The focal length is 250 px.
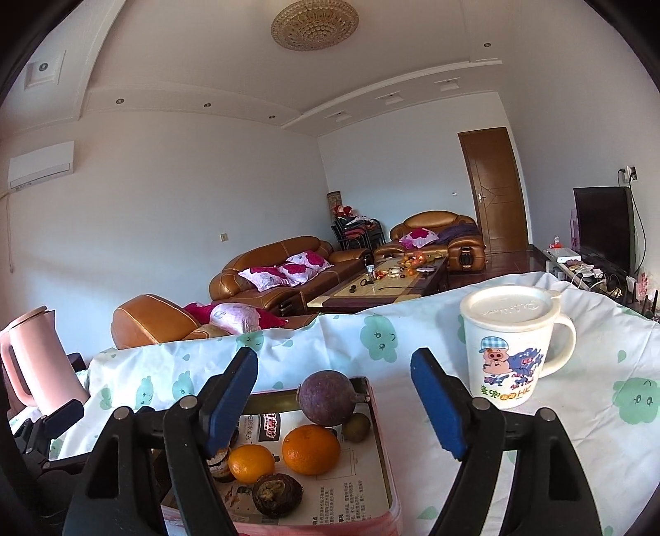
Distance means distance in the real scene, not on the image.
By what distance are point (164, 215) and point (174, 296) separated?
867 millimetres

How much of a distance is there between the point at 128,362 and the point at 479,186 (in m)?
4.526

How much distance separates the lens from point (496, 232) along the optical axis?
3511 millimetres

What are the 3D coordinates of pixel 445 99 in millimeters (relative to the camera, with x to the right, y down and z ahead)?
(1930, -3162, 3166)

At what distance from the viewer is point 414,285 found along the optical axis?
1.636m

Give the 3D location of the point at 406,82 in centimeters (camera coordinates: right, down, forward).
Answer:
(105.5, -288.4, 265.2)

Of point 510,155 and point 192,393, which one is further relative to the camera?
point 510,155

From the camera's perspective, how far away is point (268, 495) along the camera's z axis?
127 millimetres

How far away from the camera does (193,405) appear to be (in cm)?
7.0

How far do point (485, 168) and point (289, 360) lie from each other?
4419 millimetres

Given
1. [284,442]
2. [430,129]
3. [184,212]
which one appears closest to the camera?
[284,442]

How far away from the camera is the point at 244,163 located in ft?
10.115

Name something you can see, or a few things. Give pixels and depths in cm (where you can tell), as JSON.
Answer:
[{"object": "pink kettle", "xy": [35, 358]}, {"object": "white lidded cartoon mug", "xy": [510, 344], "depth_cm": 15.6}, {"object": "purple passion fruit", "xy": [326, 397], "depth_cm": 18.4}, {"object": "pink tin box", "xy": [386, 476]}]

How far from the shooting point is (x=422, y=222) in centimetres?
370.6

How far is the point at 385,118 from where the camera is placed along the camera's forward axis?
12.393 feet

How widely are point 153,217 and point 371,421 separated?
2.746 metres

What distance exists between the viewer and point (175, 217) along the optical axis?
2279 mm

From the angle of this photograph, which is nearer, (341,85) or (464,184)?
(341,85)
